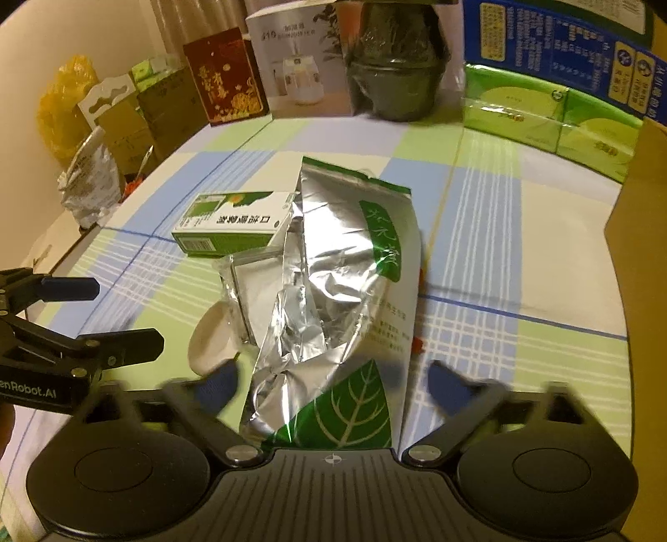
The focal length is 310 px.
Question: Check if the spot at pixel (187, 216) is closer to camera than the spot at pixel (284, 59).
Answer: Yep

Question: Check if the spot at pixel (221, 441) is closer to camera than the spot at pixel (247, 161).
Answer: Yep

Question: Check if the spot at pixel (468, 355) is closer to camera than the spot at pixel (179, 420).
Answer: Nope

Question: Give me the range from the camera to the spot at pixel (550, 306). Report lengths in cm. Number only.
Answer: 18.3

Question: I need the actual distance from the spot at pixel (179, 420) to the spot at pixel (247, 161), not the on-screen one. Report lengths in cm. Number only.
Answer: 35.9

